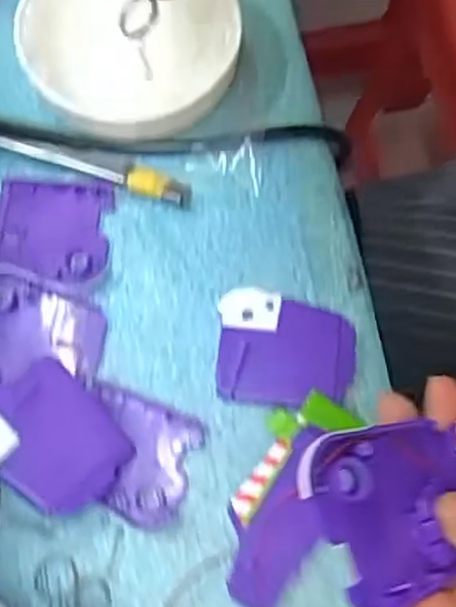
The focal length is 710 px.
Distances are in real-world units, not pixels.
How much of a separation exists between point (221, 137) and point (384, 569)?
22.3 cm

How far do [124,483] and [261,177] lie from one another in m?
0.16

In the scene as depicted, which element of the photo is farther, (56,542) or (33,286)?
(33,286)

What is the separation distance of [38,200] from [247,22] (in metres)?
0.14

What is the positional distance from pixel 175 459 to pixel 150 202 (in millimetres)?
122

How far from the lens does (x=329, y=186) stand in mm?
357

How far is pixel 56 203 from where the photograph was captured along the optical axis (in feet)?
1.13

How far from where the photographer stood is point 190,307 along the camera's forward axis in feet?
1.10

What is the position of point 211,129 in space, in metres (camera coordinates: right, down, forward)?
(-0.008, -0.085, 0.355)

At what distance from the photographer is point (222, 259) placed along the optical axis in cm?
34.1

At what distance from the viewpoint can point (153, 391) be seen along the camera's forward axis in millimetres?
322

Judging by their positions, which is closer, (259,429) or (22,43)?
(259,429)

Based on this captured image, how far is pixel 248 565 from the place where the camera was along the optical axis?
11.39 inches

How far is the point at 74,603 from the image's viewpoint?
287 millimetres

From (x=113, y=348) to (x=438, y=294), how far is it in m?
0.20

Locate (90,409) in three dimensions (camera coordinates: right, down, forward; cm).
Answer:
(-5.9, 4.6, 30.5)

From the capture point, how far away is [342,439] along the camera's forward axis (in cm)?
21.0

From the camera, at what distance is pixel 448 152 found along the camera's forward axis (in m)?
1.22

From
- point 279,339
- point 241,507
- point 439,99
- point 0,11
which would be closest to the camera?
point 241,507

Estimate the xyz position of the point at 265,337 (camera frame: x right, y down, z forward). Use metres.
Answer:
(0.017, 0.015, 0.324)

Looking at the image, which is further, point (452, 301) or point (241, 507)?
point (452, 301)

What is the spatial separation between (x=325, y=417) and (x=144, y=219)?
0.13m

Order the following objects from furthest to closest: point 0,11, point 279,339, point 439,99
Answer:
point 439,99, point 0,11, point 279,339
